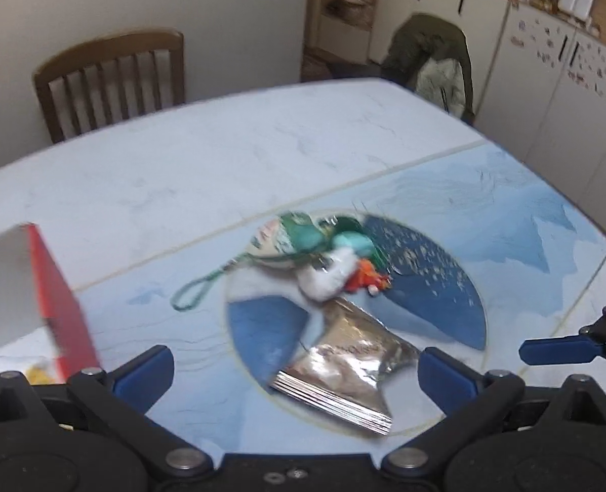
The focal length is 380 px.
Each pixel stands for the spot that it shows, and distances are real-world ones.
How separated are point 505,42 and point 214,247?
2.074 metres

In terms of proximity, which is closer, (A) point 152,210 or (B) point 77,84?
(A) point 152,210

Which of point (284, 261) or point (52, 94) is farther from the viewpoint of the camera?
point (52, 94)

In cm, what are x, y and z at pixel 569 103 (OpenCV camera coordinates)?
(136.2, -74.6, 147.5)

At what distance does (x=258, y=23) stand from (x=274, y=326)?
1209 mm

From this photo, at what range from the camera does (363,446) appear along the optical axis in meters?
0.237

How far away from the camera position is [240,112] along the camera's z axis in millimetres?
556

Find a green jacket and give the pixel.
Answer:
(432, 59)

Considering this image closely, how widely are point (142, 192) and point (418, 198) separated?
32.7 cm

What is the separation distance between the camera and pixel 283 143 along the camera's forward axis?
500 millimetres

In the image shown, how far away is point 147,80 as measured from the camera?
38.58 inches

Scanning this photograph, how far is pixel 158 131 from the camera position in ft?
1.647

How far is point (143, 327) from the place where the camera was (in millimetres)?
288

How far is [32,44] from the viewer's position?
0.739m

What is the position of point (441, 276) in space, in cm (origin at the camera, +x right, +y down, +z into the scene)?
(13.8, 2.9, 35.7)

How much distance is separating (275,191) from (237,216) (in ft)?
0.194

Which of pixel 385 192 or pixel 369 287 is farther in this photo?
pixel 385 192

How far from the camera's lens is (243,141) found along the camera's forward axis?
496 millimetres
